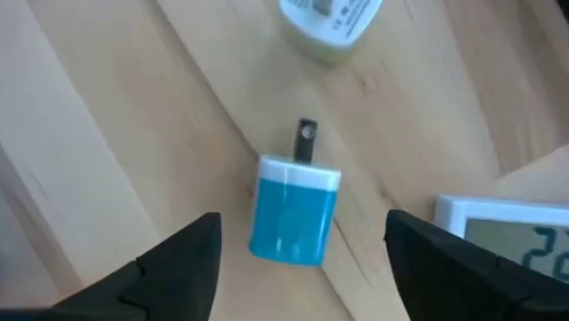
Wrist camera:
Prompt: Gripper needs to face the pale green plug cube near (x=334, y=6). What's the shift across and up/down? Give it in millimetres. Roughly is fine.
Response: right: 8 millimetres, up: 62 millimetres

Prompt: I'm the arm. In my wrist camera, how far is the small white display near (x=537, y=245) above or below where I'm pointing? Give it in millimetres. Roughly is fine.
Response: down: 21 millimetres

Prompt: from the fingertips, is the blue plug cube near (x=295, y=208) under 33 millimetres away
(Y/N)
Response: Y

